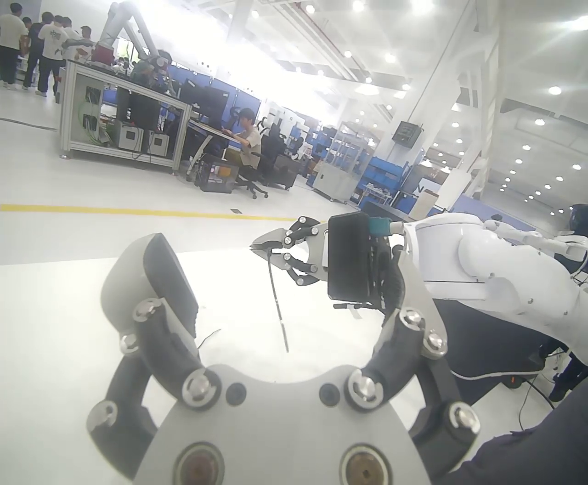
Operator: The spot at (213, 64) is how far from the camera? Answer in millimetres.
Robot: 5284
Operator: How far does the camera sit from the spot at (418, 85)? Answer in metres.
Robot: 5.571
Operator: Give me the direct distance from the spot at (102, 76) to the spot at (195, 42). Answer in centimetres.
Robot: 420.4
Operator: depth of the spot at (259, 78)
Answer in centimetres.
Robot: 600.4
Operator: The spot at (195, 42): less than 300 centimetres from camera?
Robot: No.
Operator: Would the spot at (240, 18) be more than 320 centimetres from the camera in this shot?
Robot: Yes.
